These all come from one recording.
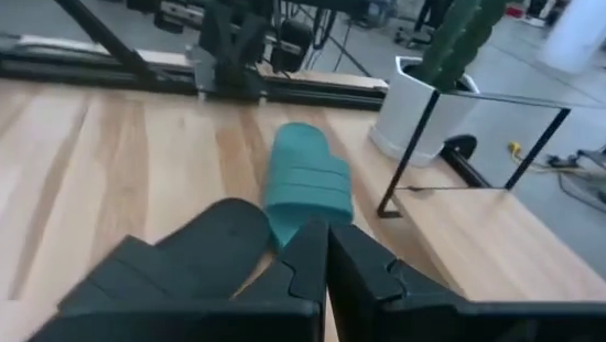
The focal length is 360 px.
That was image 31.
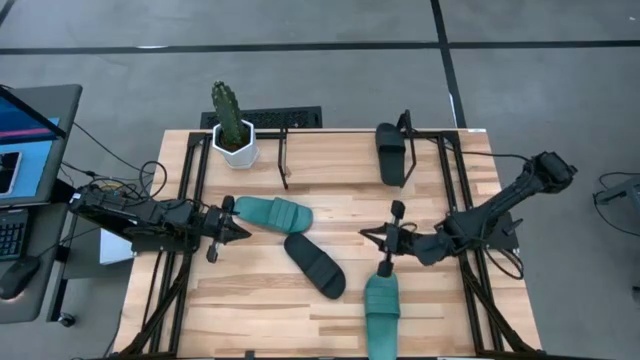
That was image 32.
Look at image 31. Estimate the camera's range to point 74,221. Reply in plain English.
About 0.348 m from the camera.
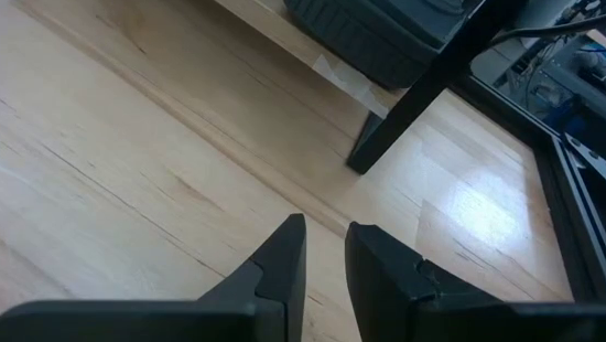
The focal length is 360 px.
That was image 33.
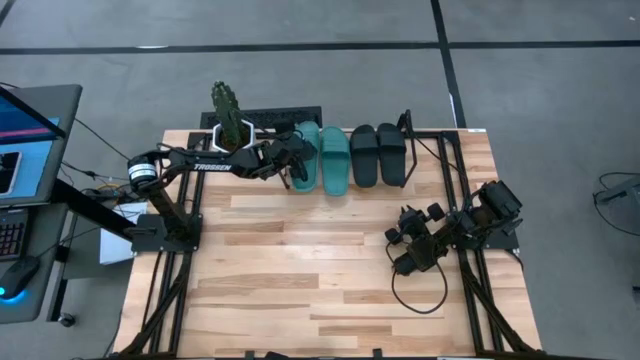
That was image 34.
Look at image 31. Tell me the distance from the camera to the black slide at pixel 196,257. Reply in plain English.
Depth: 0.312 m.
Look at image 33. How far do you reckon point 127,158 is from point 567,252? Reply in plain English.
About 0.269 m apart.
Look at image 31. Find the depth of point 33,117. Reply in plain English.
The camera is 0.459 m from point 33,117.
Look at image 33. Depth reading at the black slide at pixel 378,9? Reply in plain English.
Roughly 0.128 m.
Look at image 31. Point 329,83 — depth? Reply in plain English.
0.760 m.
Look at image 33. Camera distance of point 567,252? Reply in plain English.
Around 0.239 m.
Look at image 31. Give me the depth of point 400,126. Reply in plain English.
It's roughly 0.578 m from the lens.
